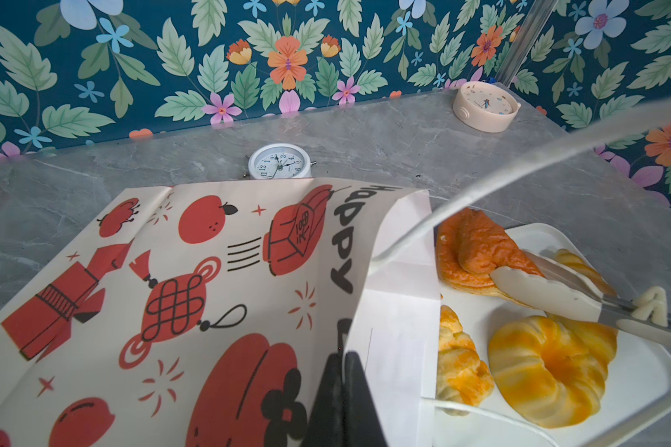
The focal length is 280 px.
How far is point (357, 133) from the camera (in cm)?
50.4
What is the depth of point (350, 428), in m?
0.061
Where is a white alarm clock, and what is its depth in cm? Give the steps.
Position in the image: (280, 161)
Opposite edges: (248, 161), (309, 160)
Size in pixels = sqrt((309 - 248)**2 + (161 - 160)**2) = 61 px
True size ~ 7.9 cm
Depth = focal length * true size / size in pixels = 280 * 7.9 / 61 = 36.3 cm
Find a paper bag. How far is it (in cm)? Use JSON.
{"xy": [161, 344], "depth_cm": 14.5}
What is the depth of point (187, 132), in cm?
45.0
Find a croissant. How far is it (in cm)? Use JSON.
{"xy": [464, 380], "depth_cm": 24.0}
